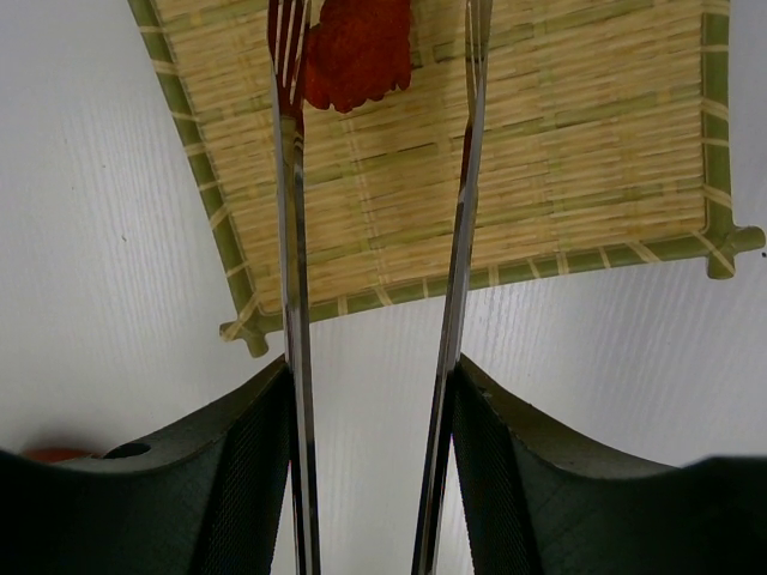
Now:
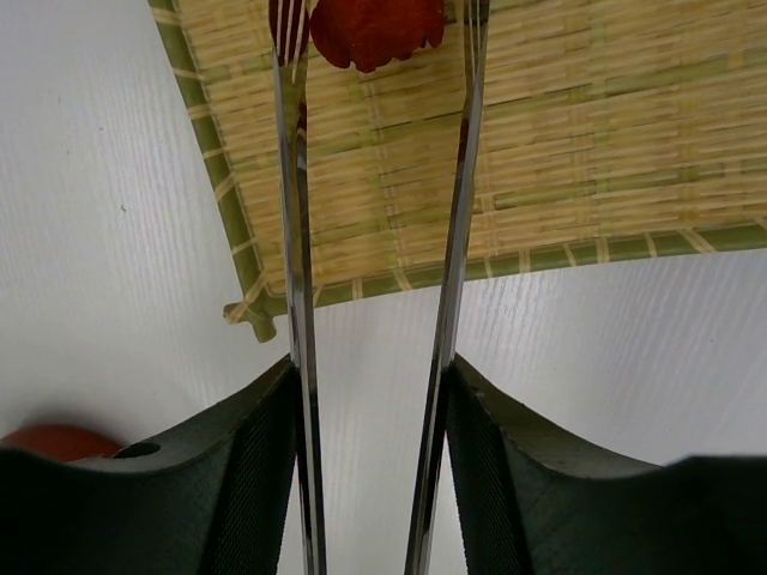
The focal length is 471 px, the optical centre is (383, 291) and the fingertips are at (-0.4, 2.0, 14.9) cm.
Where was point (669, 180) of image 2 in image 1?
[616, 199]
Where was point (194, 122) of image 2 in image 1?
[190, 159]
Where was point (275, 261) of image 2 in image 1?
[266, 282]
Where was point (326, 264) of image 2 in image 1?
[313, 283]
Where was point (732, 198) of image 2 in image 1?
[671, 213]
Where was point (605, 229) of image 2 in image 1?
[564, 244]
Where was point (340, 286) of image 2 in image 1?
[327, 304]
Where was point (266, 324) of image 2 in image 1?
[259, 340]
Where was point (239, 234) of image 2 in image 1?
[232, 258]
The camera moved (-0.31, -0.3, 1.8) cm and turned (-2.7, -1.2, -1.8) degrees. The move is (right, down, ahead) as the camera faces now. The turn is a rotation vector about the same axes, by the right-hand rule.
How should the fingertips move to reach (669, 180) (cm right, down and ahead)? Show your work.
Match in image 1: (616, 199)
Lens distortion: small
Corrected for the turn = (616, 199) rotated by (2.7, 1.2, 1.8) degrees = (634, 182)
Shift in x = 634 - 669 = -35 px
Pixels from centre = 634 - 383 = 251 px
Depth = (focal length * move right - pixels from centre * move ahead) / shift = (471 * (-0.31) - 251 * 1.8) / (-35) = (-146.01 - 451.8) / (-35) = -597.81 / (-35) = 17.1 cm
Right of the camera = (x - centre x) * depth / focal length = (669 - 383) * 17.1 / 471 = 10.4 cm
Down from the camera = (y - centre y) * depth / focal length = (180 - 291) * 17.1 / 471 = -4.0 cm
Offset = (right, down, depth) - fingertips = (10.4, -4.0, 17.1) - (-0.4, 2.0, 14.9) = (10.8, -6.0, 2.2) cm
Between the fingers? no
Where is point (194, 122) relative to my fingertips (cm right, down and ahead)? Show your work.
Match in image 1: (190, 159)
Lens distortion: small
Corrected for the turn = (190, 159) rotated by (2.7, 1.2, 1.8) degrees = (203, 130)
Shift in x = 203 - 194 = 9 px, too small to triangulate
Depth by eye ≈ 17.8 cm
Right of the camera = (x - centre x) * depth / focal length = (194 - 383) * 17.8 / 471 = -7.1 cm
Down from the camera = (y - centre y) * depth / focal length = (122 - 291) * 17.8 / 471 = -6.4 cm
Offset = (right, down, depth) - fingertips = (-7.1, -6.4, 17.8) - (-0.4, 2.0, 14.9) = (-6.7, -8.4, 2.9) cm
Between the fingers? no
